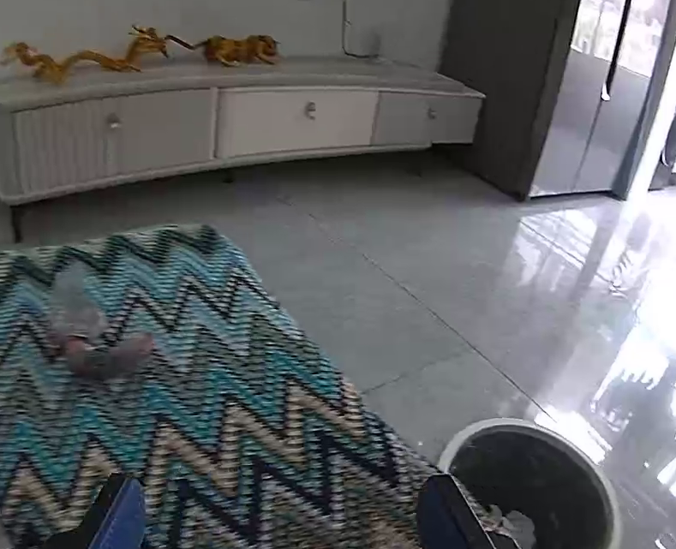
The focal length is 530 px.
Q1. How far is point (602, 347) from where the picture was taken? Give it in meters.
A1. 1.335 m

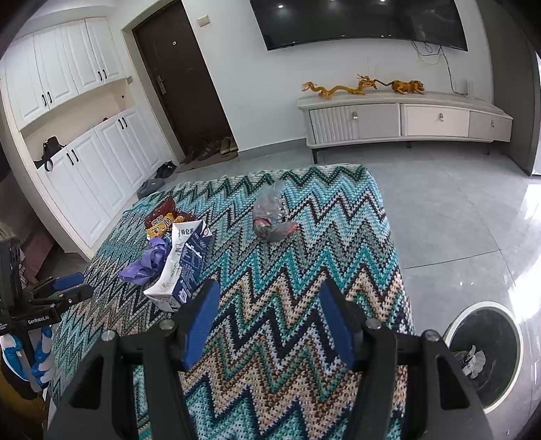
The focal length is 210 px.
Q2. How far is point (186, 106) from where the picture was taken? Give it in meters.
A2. 2.073 m

